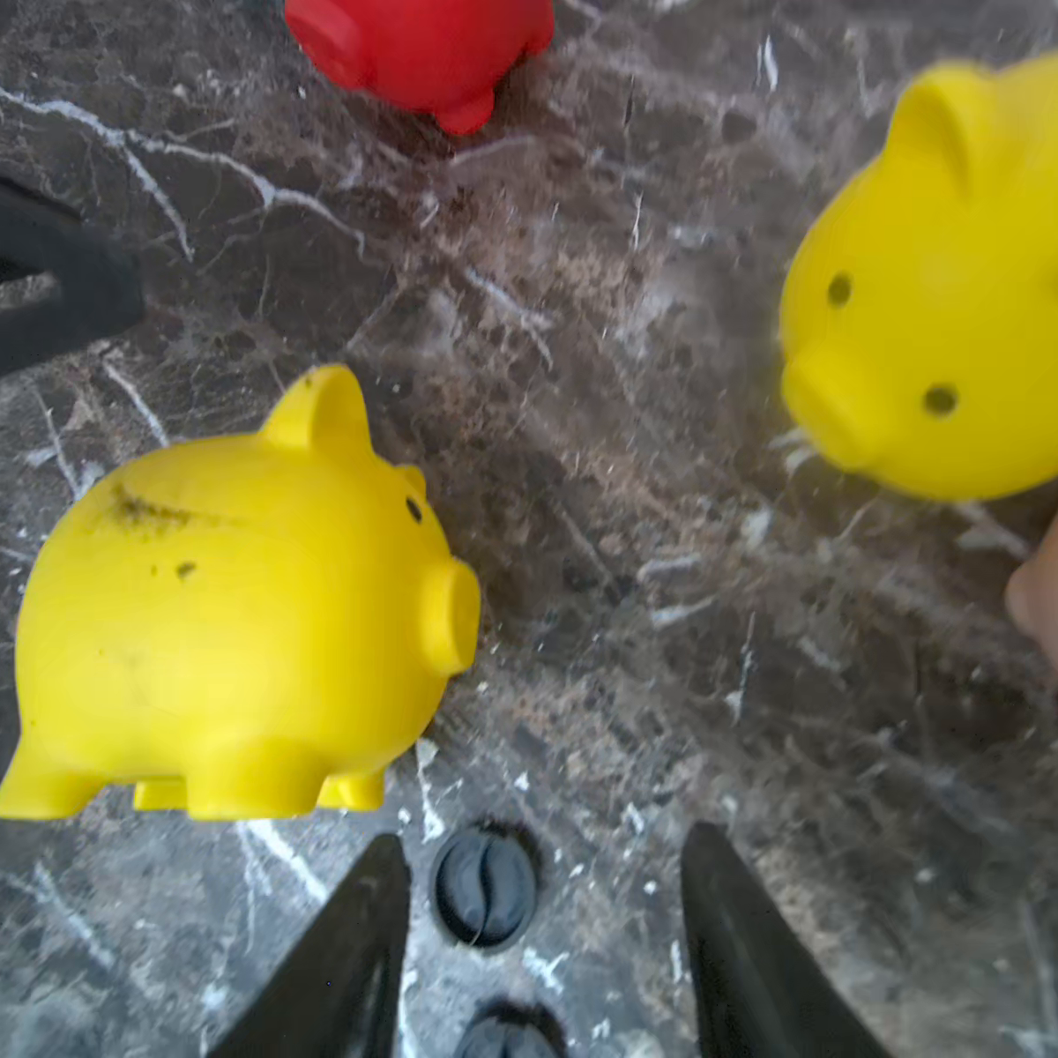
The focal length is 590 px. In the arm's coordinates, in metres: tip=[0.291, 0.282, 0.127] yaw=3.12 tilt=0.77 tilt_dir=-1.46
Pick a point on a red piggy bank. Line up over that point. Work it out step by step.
Red piggy bank: pixel (425, 53)
Going straight down, the gripper lands at: (584, 790)
Gap right in the image: about -0.056 m
Gap up in the image: about 0.249 m
Image right, in the arm's axes = (cos(yaw), sin(yaw)) = (cos(3.12), sin(3.12)) = (-1.000, 0.022)
Image up, in the arm's axes = (-sin(yaw), cos(yaw)) = (-0.022, -1.000)
Move = gap right * image right + gap up * image up = -0.056 * (-1.000, 0.022) + 0.249 * (-0.022, -1.000) = (0.051, -0.250) m
New position = tip + move = (0.291, 0.282) + (0.051, -0.250) = (0.342, 0.032) m
Length of the move = sqrt(0.051^2 + (-0.250)^2) = 0.255 m
Already lined up (within 0.02 m)? 0.255 >= 0.02, so no
